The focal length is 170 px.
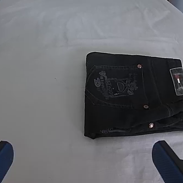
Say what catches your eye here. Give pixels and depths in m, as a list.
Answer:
- bed (41, 34): 0.637 m
- black pants (137, 94): 0.390 m

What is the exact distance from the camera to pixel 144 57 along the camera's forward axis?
45.9 centimetres

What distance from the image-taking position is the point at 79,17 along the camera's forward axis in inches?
28.79

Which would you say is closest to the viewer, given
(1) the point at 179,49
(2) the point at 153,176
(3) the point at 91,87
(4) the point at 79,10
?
(2) the point at 153,176

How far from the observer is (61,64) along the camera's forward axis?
503 mm

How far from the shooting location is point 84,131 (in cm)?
34.3

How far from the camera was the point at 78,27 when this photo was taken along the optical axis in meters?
0.668

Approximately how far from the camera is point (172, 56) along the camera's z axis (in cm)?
54.0

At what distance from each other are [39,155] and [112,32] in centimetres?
51.1

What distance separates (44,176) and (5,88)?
27.6 centimetres

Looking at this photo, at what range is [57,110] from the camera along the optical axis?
0.392 m

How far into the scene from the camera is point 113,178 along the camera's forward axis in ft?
0.937

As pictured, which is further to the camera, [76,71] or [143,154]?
[76,71]

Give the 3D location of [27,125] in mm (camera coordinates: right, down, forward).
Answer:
(-145, 77, 361)

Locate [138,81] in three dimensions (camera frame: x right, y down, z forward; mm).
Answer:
(117, -26, 416)

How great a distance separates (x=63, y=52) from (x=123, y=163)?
39.3cm

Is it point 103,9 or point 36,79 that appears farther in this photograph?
point 103,9

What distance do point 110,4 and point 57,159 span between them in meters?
0.841
